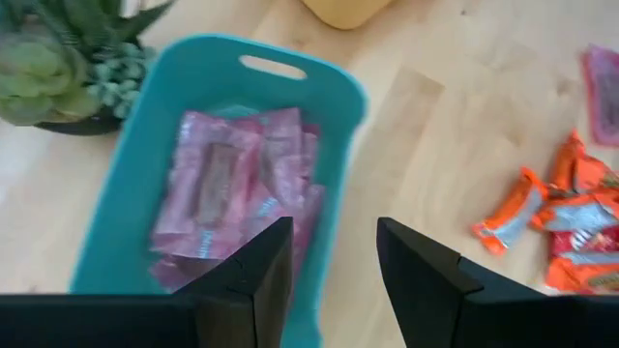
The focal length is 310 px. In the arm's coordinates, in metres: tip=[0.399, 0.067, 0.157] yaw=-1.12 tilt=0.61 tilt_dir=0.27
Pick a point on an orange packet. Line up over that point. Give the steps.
Orange packet: at (499, 228)
Spot straight below the gripper: (303, 246)
Gap right in the picture ~ 0.170 m
Gap up in the picture ~ 0.014 m
Picture right, in the arm's axes = (cos(yaw), sin(yaw)) = (cos(-1.12), sin(-1.12)) = (0.436, -0.900)
Picture up, in the arm's axes = (-sin(yaw), cos(yaw)) = (0.900, 0.436)
Move = gap right * picture right + gap up * picture up = 0.170 * (0.436, -0.900) + 0.014 * (0.900, 0.436) = (0.087, -0.147) m
Target = tip + move = (0.399, 0.067) + (0.087, -0.147) = (0.486, -0.080) m
Distance to move = sqrt(0.087**2 + (-0.147)**2) = 0.171 m
Lined up before the move (within 0.02 m)? 0.171 >= 0.02, so no
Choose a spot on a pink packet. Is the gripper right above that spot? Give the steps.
Pink packet: at (601, 59)
Spot straight below the gripper: (303, 246)
Gap right in the picture ~ 0.326 m
Gap up in the picture ~ 0.199 m
Picture right, in the arm's axes = (cos(yaw), sin(yaw)) = (cos(-1.12), sin(-1.12)) = (0.436, -0.900)
Picture up, in the arm's axes = (-sin(yaw), cos(yaw)) = (0.900, 0.436)
Move = gap right * picture right + gap up * picture up = 0.326 * (0.436, -0.900) + 0.199 * (0.900, 0.436) = (0.321, -0.207) m
Target = tip + move = (0.399, 0.067) + (0.321, -0.207) = (0.720, -0.140) m
Distance to move = sqrt(0.321**2 + (-0.207)**2) = 0.382 m
Lined up (within 0.02 m)? 0.382 >= 0.02, so no
